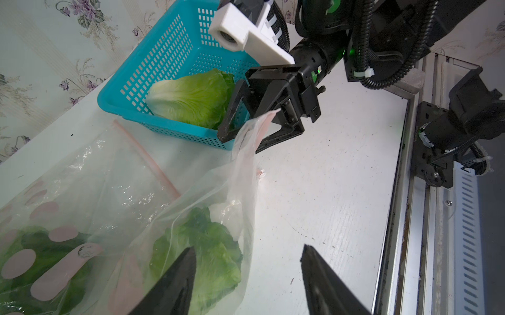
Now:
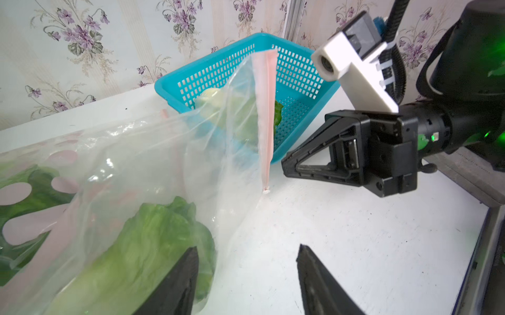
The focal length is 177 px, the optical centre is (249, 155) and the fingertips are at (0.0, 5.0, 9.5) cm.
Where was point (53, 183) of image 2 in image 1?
[51, 238]
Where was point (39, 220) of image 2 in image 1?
[61, 272]
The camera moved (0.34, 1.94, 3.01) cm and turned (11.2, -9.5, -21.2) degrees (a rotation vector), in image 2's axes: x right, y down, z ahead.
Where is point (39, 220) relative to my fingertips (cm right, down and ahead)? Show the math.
Match in image 1: (61, 272)
Lens distortion: small, but non-square pixels can throw off triangulation
Depth by eye ≈ 17.6 cm
Right of the camera ≈ -20.9 cm
Down from the camera ≈ 6.2 cm
From the fingertips = (right, down, depth) - fingertips = (-20.9, 6.2, 17.6) - (0.0, 5.0, 9.5) = (-20.9, 1.2, 8.1) cm
Between the fingers? no
